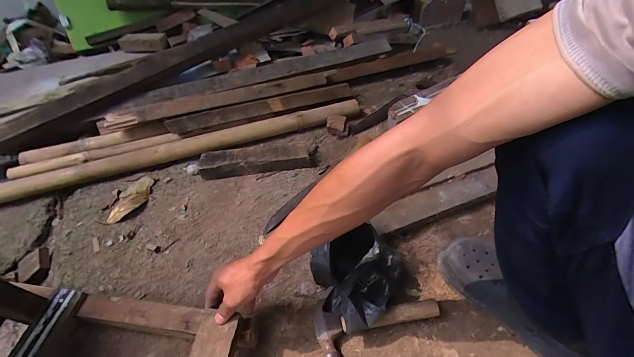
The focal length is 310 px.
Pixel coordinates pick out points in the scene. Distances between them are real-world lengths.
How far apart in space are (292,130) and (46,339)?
66.2 cm

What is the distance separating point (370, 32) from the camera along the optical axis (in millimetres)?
1209

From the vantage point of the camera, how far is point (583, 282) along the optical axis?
1.001 feet

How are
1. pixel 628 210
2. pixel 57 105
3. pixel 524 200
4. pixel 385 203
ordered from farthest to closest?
pixel 57 105, pixel 385 203, pixel 524 200, pixel 628 210

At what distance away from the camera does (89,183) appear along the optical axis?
785 mm

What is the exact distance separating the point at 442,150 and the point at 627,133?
121mm

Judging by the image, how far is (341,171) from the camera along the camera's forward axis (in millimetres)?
339

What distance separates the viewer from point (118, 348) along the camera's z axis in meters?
0.537

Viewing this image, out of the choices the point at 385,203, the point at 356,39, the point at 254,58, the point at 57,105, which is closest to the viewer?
the point at 385,203

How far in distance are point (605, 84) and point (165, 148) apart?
0.821 metres

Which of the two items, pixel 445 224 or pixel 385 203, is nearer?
pixel 385 203

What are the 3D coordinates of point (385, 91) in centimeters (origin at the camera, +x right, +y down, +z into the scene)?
(24.2, -30.8, 109.4)

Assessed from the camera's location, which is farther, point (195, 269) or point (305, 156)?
point (305, 156)

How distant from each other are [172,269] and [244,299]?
278 millimetres

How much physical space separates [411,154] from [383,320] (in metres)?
0.358

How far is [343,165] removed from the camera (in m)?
0.338

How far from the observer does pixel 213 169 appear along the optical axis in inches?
29.78

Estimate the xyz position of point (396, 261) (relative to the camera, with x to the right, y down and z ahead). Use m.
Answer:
(0.140, 0.147, 0.548)

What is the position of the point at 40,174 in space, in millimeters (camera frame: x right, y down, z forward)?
(-680, -10, 761)

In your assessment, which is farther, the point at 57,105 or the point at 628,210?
the point at 57,105

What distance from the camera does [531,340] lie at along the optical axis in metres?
0.509

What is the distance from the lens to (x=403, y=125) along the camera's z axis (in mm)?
310

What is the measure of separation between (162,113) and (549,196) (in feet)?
2.647
